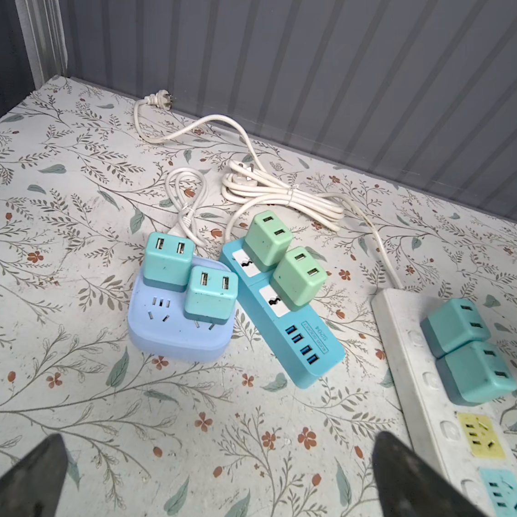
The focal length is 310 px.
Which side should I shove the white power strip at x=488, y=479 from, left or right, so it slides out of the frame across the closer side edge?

left

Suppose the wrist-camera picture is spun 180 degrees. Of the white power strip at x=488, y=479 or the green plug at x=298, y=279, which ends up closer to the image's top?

the white power strip

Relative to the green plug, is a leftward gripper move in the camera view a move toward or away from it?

away from

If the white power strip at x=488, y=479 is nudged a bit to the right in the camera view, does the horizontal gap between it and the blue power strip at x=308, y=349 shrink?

no

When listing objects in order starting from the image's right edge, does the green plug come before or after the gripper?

before

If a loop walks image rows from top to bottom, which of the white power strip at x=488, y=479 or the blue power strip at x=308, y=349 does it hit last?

the white power strip

